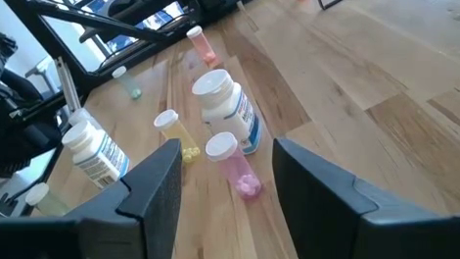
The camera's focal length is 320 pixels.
If the image's left-right axis were reversed, which side of the pink bottle near (225, 153) would the white bottle near (101, 159) be on: right or left?
[a] right
[b] left
a
Turning the camera which way, right or left, would succeed in moving the white bottle near (101, 159) toward the centre of the frame?
[a] right
[b] left
b
If the white bottle near (101, 159) and the pink bottle near (225, 153) swapped places, would the white bottle near (101, 159) end up closer to the camera than it is now?
[a] no
[b] yes
b
With fake shallow focus locked on the nearest part of the scene, which of the pink bottle near (225, 153) or the white bottle near (101, 159) would look crisper?
[a] the pink bottle
[b] the white bottle
a
